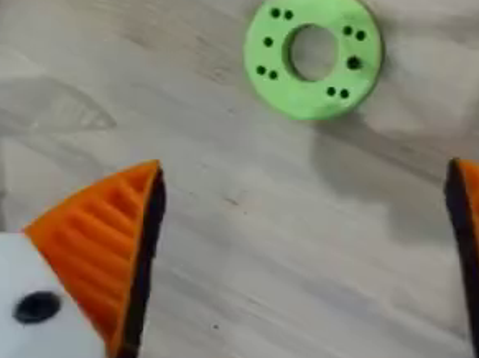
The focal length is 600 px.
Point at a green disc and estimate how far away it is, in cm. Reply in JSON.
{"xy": [318, 5], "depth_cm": 38.0}
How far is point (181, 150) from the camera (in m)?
0.437
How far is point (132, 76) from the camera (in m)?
0.436
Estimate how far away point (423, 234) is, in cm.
40.8
